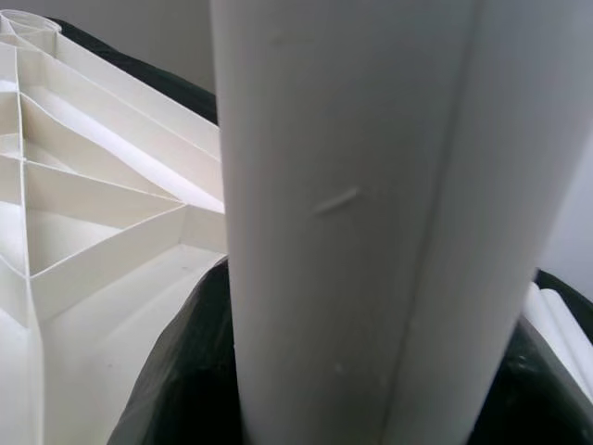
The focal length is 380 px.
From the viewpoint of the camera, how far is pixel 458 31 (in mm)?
41

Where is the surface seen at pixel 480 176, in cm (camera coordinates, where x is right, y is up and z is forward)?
(2.4, 0.5, 4.8)

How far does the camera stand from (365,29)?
42mm

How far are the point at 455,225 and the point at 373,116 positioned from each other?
19 mm

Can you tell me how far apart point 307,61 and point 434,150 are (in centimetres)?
1.9

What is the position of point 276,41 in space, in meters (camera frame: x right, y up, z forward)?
(-0.002, 0.021, 0.046)

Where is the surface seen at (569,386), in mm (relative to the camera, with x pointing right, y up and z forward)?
(43, -27, 59)

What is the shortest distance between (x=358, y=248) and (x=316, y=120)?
0.060ft

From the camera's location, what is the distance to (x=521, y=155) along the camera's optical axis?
0.158ft

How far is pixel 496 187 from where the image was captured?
49 mm

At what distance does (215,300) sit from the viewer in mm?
66

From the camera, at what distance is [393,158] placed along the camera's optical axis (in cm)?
4.7

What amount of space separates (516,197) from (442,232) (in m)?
0.01

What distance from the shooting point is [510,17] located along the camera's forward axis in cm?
4.1

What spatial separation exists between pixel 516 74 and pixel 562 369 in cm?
4.8

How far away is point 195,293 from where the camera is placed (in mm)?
70

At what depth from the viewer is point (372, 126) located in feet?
0.15
